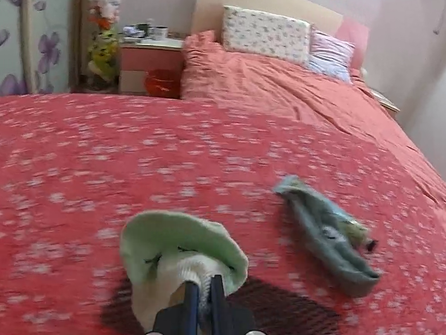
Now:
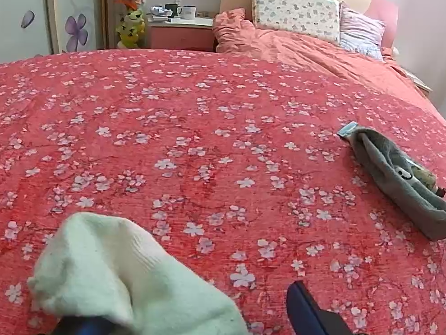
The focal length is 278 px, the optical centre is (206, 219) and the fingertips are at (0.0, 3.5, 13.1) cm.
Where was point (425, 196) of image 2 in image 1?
[347, 256]
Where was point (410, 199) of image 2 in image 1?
[328, 261]
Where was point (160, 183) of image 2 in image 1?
[101, 252]
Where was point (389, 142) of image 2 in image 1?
[319, 200]
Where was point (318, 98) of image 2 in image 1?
[261, 148]
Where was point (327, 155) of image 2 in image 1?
[257, 215]
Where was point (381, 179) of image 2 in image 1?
[306, 238]
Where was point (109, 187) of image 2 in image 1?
[60, 255]
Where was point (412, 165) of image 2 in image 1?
[343, 219]
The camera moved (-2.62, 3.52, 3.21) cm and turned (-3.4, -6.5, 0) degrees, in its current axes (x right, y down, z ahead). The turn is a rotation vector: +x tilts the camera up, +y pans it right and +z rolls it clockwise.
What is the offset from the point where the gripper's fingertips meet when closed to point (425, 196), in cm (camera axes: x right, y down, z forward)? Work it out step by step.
In image 1: (347, 256)
Lens distortion: too large to triangulate
Estimated depth ~ 16.3 cm
Right of the camera ~ 16.8 cm
Down from the camera ~ -1.8 cm
Offset = (right, down, depth) - fingertips = (16.8, -1.8, 16.3) - (0.0, 3.5, 13.1) = (16.8, -5.3, 3.2) cm
Between the fingers? no
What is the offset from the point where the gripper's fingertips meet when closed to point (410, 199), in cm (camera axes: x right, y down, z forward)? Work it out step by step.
In image 1: (328, 261)
Lens distortion: too large to triangulate
Estimated depth ~ 16.2 cm
Right of the camera ~ 14.9 cm
Down from the camera ~ -1.5 cm
Offset = (right, down, depth) - fingertips = (14.9, -1.5, 16.2) - (0.0, 3.5, 13.1) = (14.9, -5.0, 3.1) cm
Between the fingers? no
